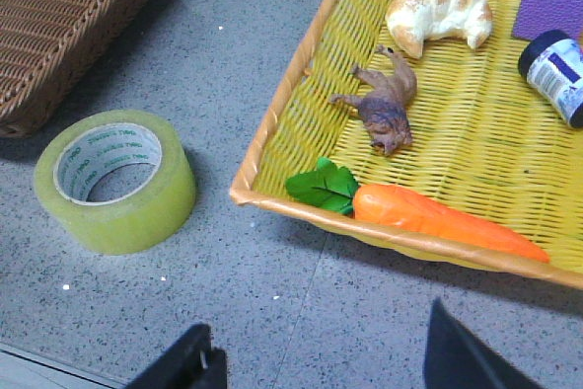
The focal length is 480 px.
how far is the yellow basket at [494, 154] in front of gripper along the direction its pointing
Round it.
Estimated 30 centimetres.
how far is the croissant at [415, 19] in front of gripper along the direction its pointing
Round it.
Estimated 39 centimetres.
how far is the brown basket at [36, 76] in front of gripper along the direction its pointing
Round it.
Estimated 31 centimetres.
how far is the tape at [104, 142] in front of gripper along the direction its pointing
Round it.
Estimated 30 centimetres.
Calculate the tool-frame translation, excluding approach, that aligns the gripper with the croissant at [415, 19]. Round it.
In the end effector's frame, pointing the fingers straight at the croissant at [415, 19] calls for a shift of 9 centimetres right and 9 centimetres up.
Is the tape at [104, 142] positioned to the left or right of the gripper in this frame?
Left, judging by the image.
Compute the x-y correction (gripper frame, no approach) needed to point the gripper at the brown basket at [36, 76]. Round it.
It's 23 centimetres left and 4 centimetres up in the gripper's frame.
